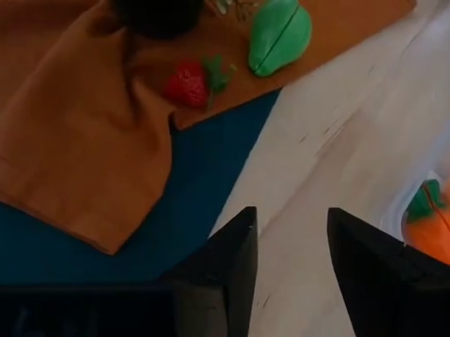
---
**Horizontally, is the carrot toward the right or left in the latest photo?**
Right.

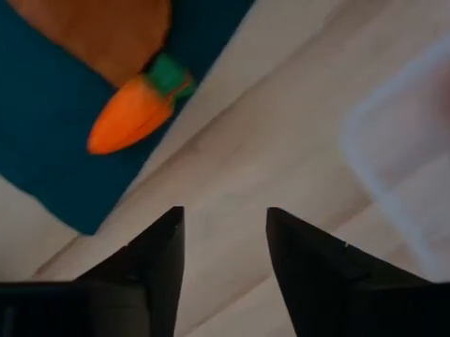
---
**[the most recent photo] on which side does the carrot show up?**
Left.

